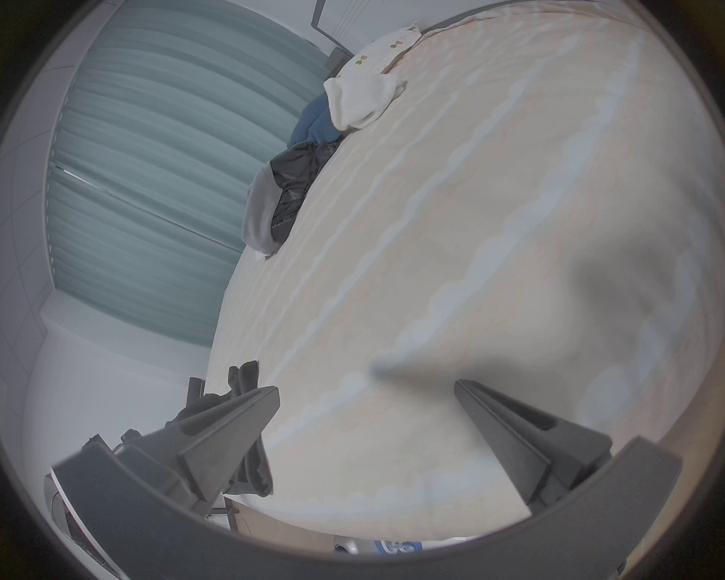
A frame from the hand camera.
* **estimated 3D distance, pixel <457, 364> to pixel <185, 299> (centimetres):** 245.0
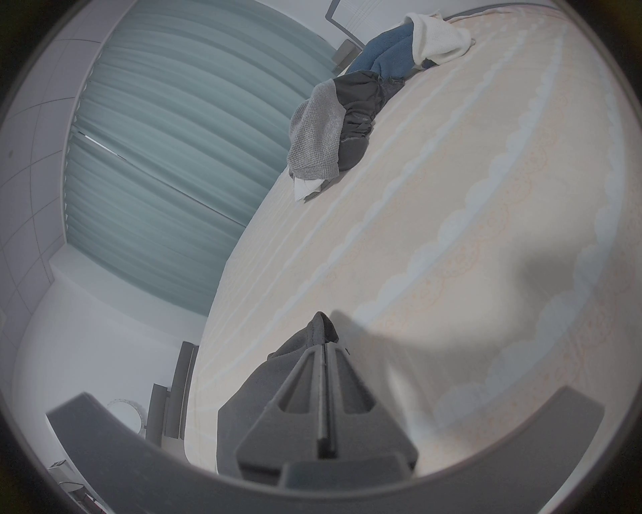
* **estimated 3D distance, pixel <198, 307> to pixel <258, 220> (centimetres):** 201.1
